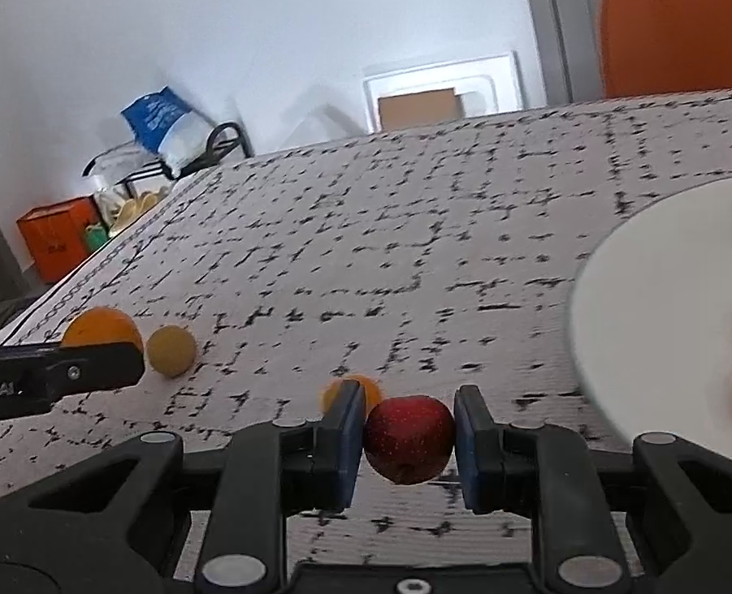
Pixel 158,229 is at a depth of 0.52 m.
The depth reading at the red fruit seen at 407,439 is 0.11 m.
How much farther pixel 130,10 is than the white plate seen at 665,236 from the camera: 1.60 m.
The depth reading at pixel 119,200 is 2.10 m.
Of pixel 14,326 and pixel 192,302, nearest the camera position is pixel 192,302.
